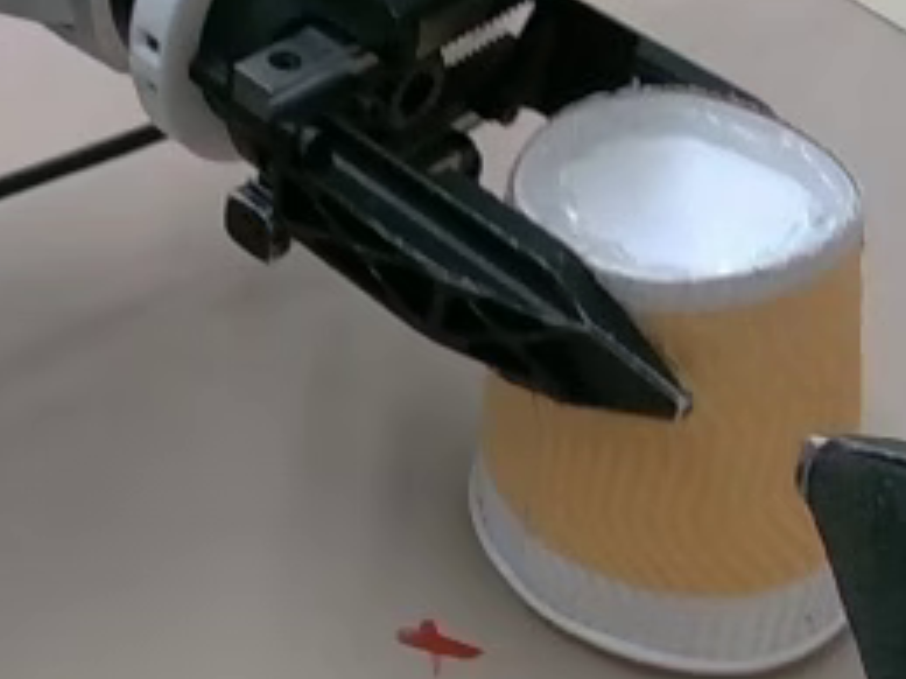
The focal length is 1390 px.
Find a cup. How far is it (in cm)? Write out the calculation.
Position in the image: (662, 540)
Edges: (646, 664), (698, 96)
Size in pixels = √((698 − 646)² + (664 − 96)²) = 570 px
Actual size ≈ 10.2 cm
Depth = focal length × actual size / size in pixels = 1390 × 10.2 / 570 = 24.9 cm
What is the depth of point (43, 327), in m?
0.356
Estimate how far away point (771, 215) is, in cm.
22.3
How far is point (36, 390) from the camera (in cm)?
33.8
